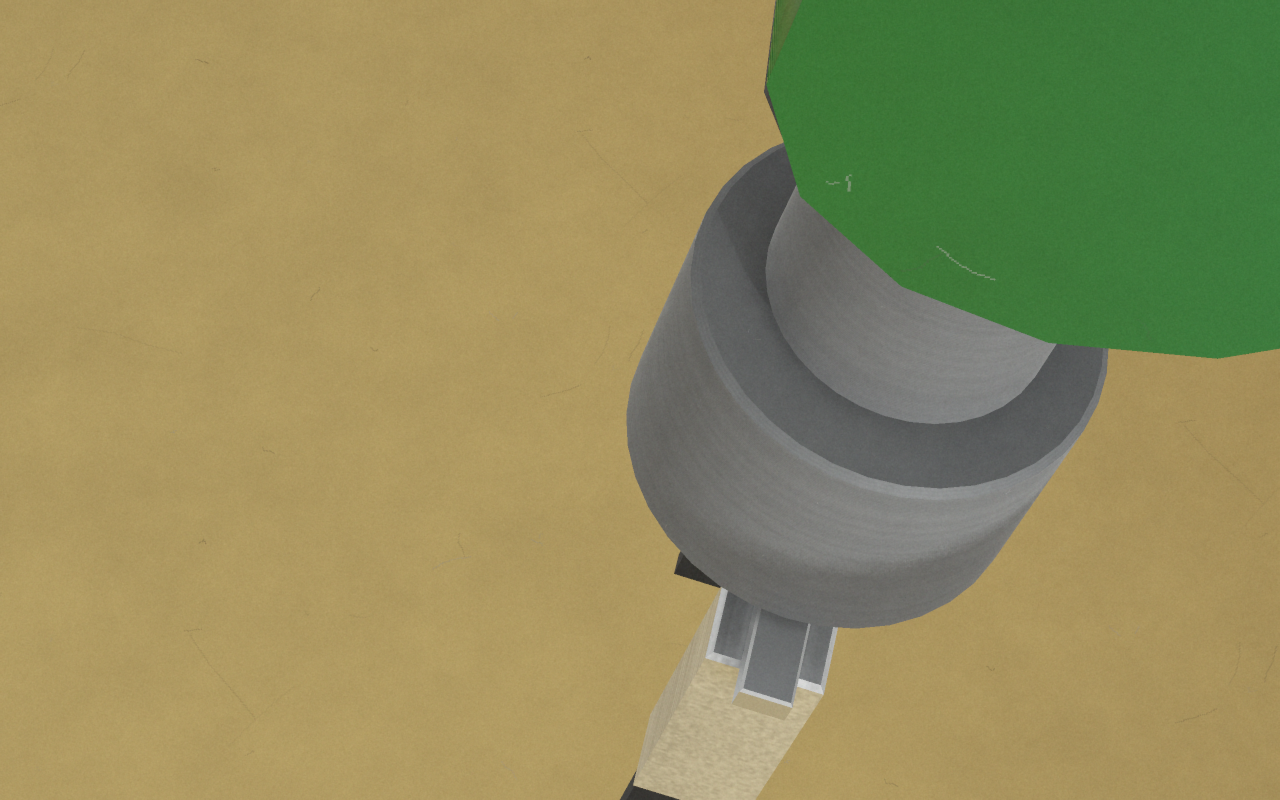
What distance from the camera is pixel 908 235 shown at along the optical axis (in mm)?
418

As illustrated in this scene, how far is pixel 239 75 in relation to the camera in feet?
6.198

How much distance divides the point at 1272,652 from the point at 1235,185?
4.293 ft

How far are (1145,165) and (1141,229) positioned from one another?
0.042 ft

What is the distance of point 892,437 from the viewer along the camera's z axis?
0.514m

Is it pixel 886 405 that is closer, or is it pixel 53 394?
pixel 886 405

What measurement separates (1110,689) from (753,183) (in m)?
1.169

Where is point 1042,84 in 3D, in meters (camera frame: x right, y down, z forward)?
(0.047, -0.037, 0.390)

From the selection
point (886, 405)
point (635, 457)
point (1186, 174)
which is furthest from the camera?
point (635, 457)

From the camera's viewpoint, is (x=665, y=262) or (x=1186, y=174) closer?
(x=1186, y=174)

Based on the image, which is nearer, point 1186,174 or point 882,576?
point 1186,174

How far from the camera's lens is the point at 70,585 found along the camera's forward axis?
5.596 feet

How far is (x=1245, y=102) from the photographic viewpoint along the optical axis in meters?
0.388

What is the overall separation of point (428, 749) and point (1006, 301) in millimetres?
1248

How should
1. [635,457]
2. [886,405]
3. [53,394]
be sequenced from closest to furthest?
[886,405], [635,457], [53,394]

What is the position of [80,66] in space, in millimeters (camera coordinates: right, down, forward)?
(-320, -191, 1894)

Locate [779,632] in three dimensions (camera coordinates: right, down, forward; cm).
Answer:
(2.3, 3.8, 54.7)

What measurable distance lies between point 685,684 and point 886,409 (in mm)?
78

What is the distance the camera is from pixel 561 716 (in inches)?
65.40

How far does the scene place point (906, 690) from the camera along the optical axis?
5.470 ft

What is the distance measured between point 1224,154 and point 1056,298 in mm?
37

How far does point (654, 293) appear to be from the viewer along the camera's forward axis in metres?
1.803

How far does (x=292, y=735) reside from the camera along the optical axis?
1657mm
